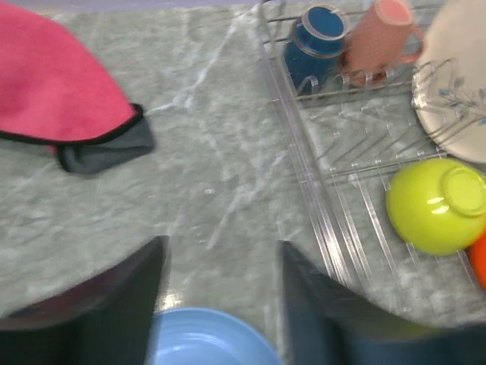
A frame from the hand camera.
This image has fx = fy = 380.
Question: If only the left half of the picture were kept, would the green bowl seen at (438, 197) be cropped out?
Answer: yes

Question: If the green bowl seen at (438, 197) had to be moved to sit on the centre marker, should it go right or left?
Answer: left

